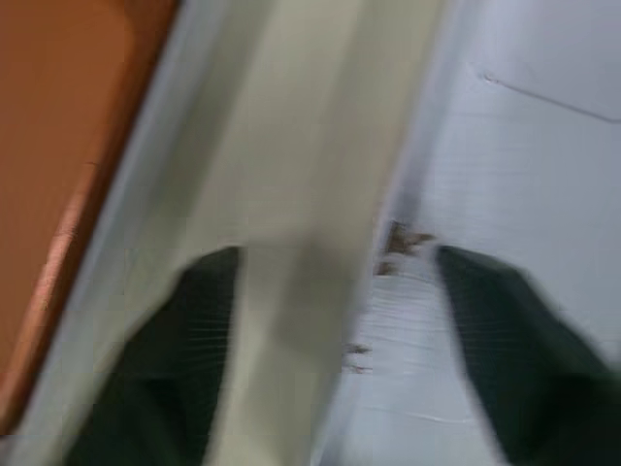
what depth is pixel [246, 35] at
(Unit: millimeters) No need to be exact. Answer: About 110 mm.
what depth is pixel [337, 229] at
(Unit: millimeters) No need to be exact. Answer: About 106 mm.
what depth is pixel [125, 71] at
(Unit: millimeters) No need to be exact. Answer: About 76 mm.
